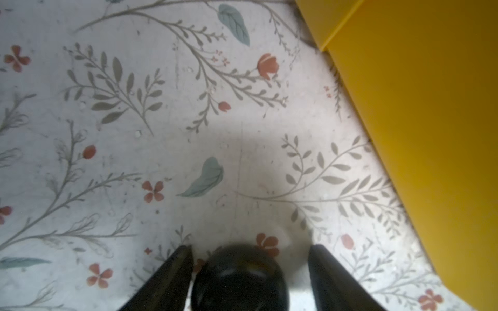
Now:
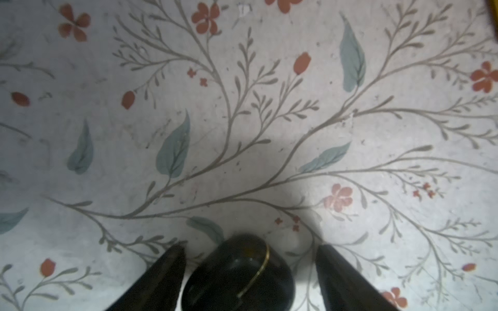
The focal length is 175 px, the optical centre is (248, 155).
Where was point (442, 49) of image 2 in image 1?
[391, 282]
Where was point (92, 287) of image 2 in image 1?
out of view
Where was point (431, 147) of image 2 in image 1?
out of view
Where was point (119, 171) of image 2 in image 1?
out of view
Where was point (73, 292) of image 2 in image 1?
out of view
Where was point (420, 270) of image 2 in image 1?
out of view
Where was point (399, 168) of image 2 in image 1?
out of view
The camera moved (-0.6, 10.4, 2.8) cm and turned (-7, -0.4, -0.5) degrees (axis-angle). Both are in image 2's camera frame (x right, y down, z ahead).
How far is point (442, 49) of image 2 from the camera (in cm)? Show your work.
In image 1: (391, 282)
Lens distortion: small, but non-square pixels can throw off triangulation
Depth by eye ≈ 8.1 cm
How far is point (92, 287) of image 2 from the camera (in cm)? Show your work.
In image 1: out of view, so can't triangulate
Depth by eye ≈ 9.8 cm
